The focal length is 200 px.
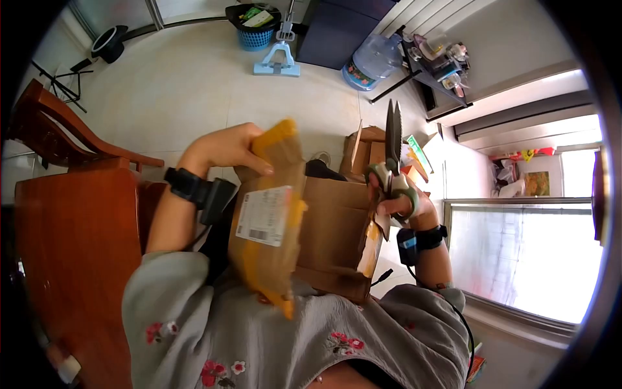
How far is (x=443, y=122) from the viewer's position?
1386 mm

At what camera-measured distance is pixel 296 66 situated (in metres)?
1.01

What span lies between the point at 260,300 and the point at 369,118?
4.050ft

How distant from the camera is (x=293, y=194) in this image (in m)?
0.24

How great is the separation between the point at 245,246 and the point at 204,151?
0.15 metres

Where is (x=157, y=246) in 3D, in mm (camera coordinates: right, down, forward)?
(-196, 68, 208)

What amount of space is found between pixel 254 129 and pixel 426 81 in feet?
3.53

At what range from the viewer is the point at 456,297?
0.24 metres

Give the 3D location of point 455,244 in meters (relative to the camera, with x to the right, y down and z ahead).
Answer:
(1.196, 0.380, 1.210)

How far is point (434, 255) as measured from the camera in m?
0.27

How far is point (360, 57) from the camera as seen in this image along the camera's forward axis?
93.0 cm

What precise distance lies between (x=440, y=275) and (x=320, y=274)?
218 mm

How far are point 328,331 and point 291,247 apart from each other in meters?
0.12

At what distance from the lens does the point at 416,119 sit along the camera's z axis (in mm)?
1301

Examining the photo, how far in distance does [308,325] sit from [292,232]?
0.370 feet

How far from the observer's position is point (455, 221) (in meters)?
1.23

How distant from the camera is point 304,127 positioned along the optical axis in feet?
3.67

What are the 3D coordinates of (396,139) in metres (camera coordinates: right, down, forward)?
(0.114, -0.070, 0.221)
